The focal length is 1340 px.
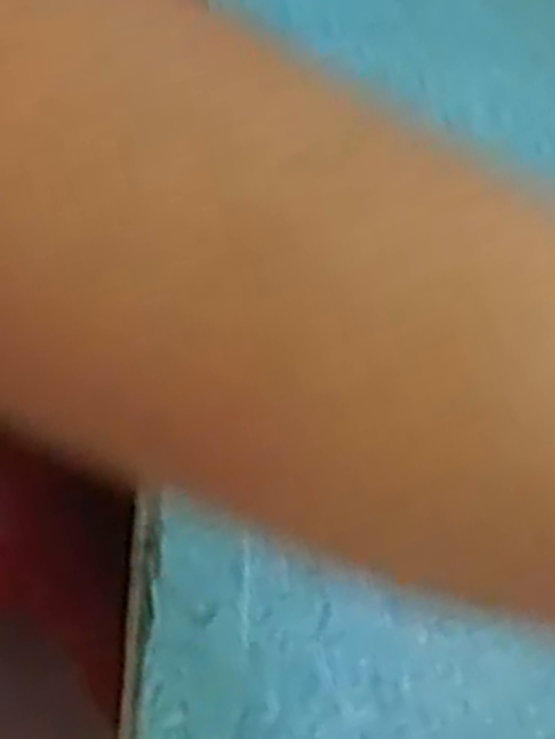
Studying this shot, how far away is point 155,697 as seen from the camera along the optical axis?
11.54 inches

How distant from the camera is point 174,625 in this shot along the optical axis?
302mm

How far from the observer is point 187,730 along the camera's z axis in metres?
0.289

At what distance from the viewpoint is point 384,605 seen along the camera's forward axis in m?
0.306

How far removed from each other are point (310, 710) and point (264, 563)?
0.036 metres

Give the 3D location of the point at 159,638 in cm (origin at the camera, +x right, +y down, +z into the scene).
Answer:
(-2.5, 5.9, 30.1)

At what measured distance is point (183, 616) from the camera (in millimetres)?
303

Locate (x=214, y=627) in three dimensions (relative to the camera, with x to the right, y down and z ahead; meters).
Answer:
(-0.013, 0.057, 0.302)

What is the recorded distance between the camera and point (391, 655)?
0.977 feet

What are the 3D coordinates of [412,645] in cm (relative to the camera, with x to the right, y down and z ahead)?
(3.0, 6.1, 29.9)

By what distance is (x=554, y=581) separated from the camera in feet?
0.616

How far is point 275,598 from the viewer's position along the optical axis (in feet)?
1.006

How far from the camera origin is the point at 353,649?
11.78 inches
